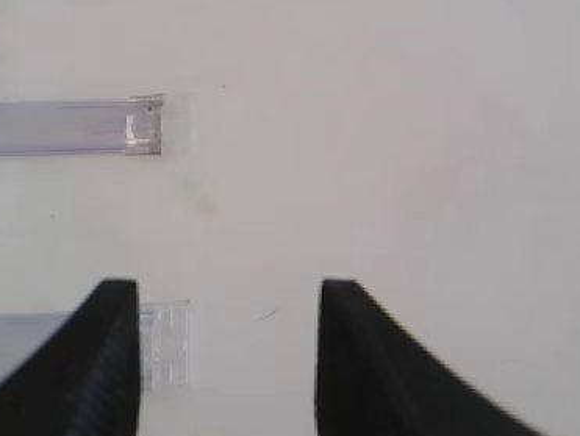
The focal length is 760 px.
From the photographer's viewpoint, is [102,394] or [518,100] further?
[518,100]

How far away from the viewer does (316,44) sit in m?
0.447

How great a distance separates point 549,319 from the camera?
1.183ft

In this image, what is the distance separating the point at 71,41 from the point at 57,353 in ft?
1.239

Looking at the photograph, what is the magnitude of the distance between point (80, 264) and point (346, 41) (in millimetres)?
206

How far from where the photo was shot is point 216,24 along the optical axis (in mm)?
451

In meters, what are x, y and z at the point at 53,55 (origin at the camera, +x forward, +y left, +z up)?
(0.428, 0.136, 0.094)

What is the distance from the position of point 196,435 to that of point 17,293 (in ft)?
0.346

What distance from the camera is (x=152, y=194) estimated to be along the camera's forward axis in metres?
0.381

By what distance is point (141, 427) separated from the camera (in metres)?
0.318

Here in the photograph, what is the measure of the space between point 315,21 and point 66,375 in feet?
1.309

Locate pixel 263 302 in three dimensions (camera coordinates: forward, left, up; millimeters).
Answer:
(353, 12, -39)

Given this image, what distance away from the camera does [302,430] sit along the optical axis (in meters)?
0.323

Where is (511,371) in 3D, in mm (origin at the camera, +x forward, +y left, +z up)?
(345, -95, -66)

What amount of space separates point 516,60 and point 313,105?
0.408 feet

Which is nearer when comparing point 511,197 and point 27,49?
point 511,197

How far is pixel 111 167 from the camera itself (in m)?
0.388

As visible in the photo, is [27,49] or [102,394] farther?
[27,49]

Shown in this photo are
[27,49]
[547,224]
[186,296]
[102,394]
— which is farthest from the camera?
[27,49]

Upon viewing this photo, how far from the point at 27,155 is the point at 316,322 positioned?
6.79 inches

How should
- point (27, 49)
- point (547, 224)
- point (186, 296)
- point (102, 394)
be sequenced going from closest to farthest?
point (102, 394) → point (186, 296) → point (547, 224) → point (27, 49)

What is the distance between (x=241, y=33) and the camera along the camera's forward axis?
448mm

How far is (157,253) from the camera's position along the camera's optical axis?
363 millimetres
